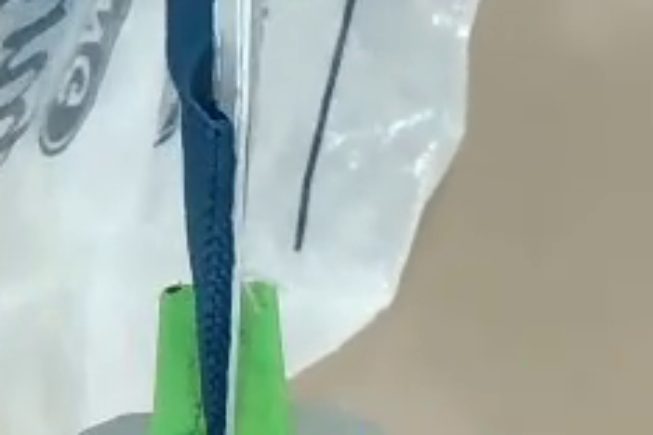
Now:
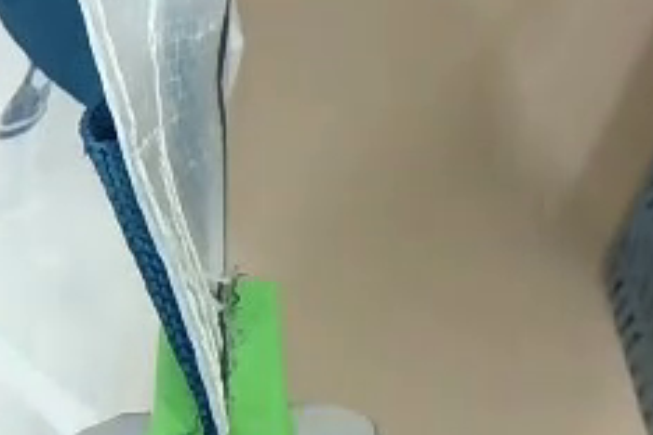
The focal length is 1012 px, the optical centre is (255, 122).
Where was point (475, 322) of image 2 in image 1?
[446, 319]
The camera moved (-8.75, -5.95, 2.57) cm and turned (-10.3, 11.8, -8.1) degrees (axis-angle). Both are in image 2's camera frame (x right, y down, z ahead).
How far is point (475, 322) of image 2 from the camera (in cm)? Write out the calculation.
Match in image 1: (446, 319)
Lens distortion: small
Corrected for the turn = (446, 319) rotated by (10.3, -11.8, 8.1) degrees = (218, 143)
Disparity in x = 218 - 475 = -257 px
Pixels from centre = 218 - 255 = -37 px
Depth = (focal length * move right - pixels from centre * move ahead) / disparity = (1012 * (-8.75) - (-37) * 2.57) / (-257) = (-8855 - (-95.09)) / (-257) = -8759.91 / (-257) = 34.1 cm
